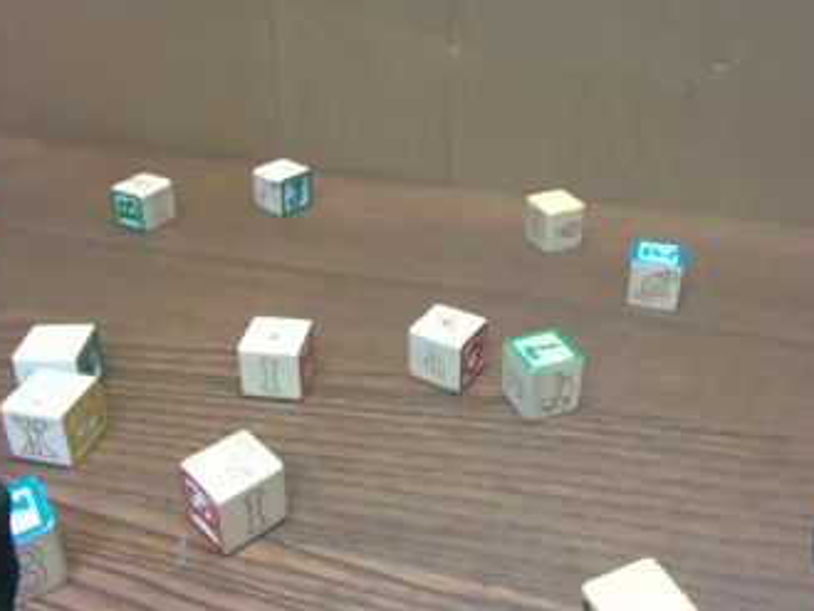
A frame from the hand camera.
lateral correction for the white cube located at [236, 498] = left
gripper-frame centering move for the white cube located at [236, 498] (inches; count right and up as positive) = [-3.1, -6.0]
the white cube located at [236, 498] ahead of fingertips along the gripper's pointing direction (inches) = 6.5
